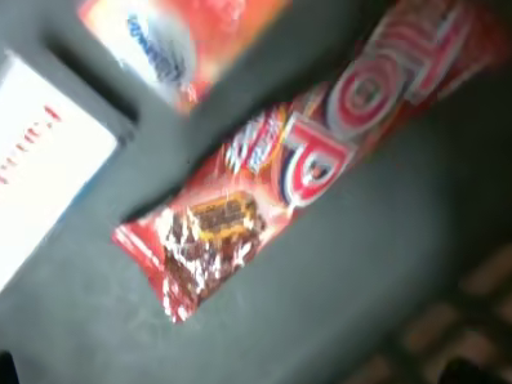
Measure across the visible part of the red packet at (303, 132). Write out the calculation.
Actual span ≈ 3.6 cm
Edge pixels: (280, 104), (338, 175)
Apparent span = √((338 − 280)² + (175 − 104)²) = 92 px
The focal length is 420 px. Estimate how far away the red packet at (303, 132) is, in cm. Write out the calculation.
Depth = focal length × actual span / apparent span = 420 × 3.6 / 92 = 16.4 cm
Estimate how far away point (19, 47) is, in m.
0.175
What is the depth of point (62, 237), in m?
0.197
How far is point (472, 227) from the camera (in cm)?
18.8
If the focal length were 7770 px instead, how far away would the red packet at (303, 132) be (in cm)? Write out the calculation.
Depth = focal length × actual span / apparent span = 7770 × 3.6 / 92 = 304.0 cm
